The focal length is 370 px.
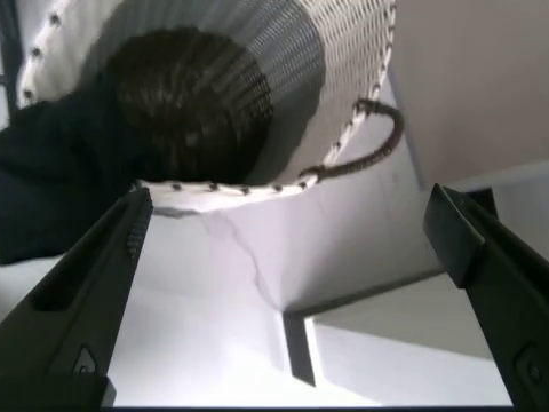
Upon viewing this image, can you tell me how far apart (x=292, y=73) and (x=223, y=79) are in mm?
157

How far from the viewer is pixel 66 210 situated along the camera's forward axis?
11.45 inches

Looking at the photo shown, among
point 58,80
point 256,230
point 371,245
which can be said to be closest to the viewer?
point 58,80

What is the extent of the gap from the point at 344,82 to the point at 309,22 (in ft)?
0.577

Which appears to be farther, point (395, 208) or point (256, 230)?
point (395, 208)

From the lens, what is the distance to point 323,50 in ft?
2.206

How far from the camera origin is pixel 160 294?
0.756 meters

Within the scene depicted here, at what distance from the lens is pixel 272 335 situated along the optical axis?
874mm

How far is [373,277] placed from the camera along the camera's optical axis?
1051 millimetres

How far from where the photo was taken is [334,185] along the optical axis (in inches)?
39.75

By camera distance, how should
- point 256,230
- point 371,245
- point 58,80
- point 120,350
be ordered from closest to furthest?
point 58,80
point 120,350
point 256,230
point 371,245

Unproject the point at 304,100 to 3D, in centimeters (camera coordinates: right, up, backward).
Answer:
(5.5, 19.4, -68.5)

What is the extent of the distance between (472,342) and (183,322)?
533 millimetres

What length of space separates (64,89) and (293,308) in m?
0.693

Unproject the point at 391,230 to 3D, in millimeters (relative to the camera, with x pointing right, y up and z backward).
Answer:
(344, -72, -1107)

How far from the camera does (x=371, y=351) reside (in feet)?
2.126

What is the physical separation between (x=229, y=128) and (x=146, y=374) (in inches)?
21.36

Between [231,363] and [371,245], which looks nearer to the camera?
[231,363]

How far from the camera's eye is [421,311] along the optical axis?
0.737 m

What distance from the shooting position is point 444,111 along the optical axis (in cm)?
107.3

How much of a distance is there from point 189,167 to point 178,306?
0.294 metres

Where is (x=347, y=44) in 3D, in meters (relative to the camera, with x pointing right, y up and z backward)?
(0.119, 0.267, -0.615)

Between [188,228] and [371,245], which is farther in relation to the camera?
[371,245]
